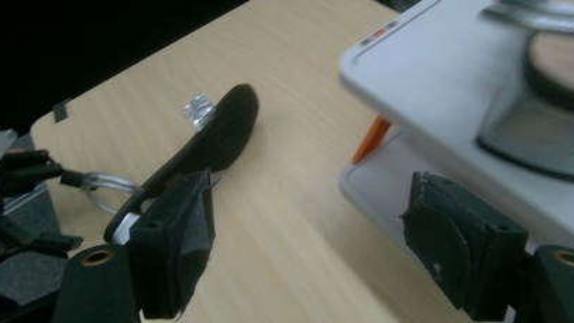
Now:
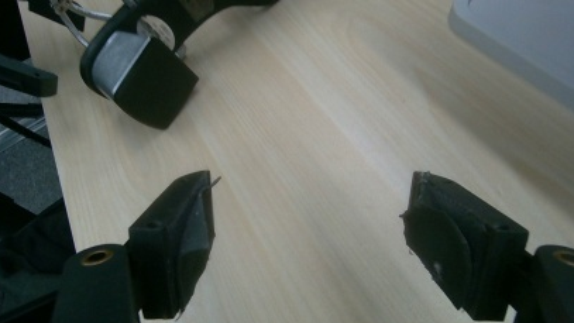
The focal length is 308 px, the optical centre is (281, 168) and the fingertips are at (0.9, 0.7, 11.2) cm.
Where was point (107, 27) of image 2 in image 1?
[123, 209]
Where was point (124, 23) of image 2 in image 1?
[134, 206]
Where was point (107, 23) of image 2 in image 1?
[123, 206]
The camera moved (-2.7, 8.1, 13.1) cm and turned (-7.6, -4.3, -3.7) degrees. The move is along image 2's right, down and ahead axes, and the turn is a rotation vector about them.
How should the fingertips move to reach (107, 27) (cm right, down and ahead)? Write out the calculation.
In image 1: (123, 209)
Lens distortion: small
With the camera's turn undone = (123, 209) rotated by (7.6, 4.3, 3.7) degrees = (151, 158)
Shift in y = 158 - 27 = 131 px
Pixels from centre = 158 - 168 = -10 px
Depth = (focal length * move down - pixels from centre * move ahead) / shift = (308 * 8.1 - (-10) * 13.1) / 131 = (2494.8 - (-131)) / 131 = 2625.8 / 131 = 20.0 cm
Right of the camera ~ -11.4 cm
Down from the camera ~ -9.3 cm
From the fingertips = (right, down, depth) - fingertips = (-11.4, -9.3, 20.0) - (0.9, 0.7, 11.2) = (-12.3, -10.0, 8.8) cm
Is that point where the fingertips would close? no
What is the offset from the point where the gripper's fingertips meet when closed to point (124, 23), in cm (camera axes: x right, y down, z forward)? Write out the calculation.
In image 1: (134, 206)
Lens distortion: small
With the camera's turn undone = (134, 206) rotated by (7.6, 4.3, 3.7) degrees = (161, 156)
Shift in y = 156 - 23 = 133 px
Pixels from centre = 156 - 168 = -12 px
Depth = (focal length * move down - pixels from centre * move ahead) / shift = (308 * 8.1 - (-12) * 13.1) / 133 = (2494.8 - (-157.2)) / 133 = 2652 / 133 = 19.9 cm
Right of the camera = (x - centre x) * depth / focal length = (124 - 281) * 19.9 / 308 = -10.1 cm
Down from the camera = (y - centre y) * depth / focal length = (23 - 168) * 19.9 / 308 = -9.4 cm
From the fingertips = (right, down, depth) - fingertips = (-10.1, -9.4, 19.9) - (0.9, 0.7, 11.2) = (-11.0, -10.1, 8.7) cm
Is that point where the fingertips would close? no
